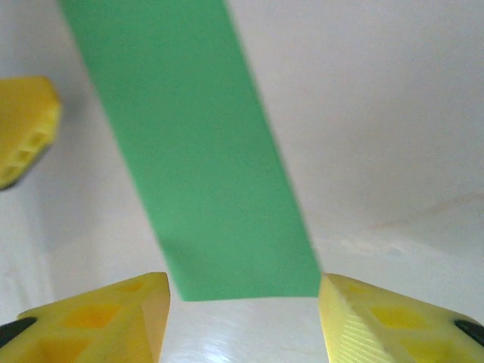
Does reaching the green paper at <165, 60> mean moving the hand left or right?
left
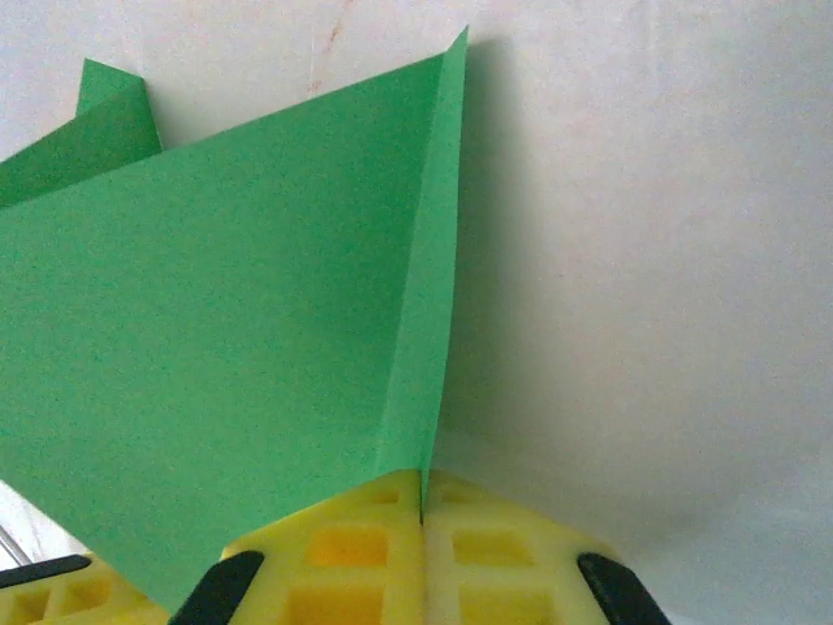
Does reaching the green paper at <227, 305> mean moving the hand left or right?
left
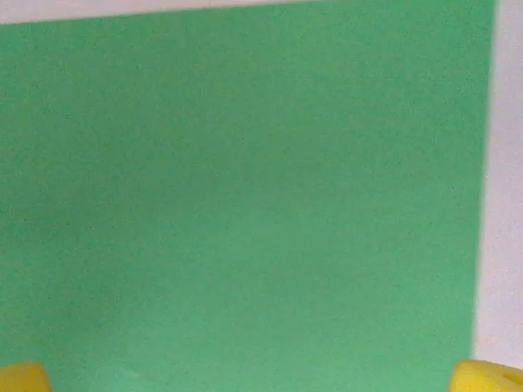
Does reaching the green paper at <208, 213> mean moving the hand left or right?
left
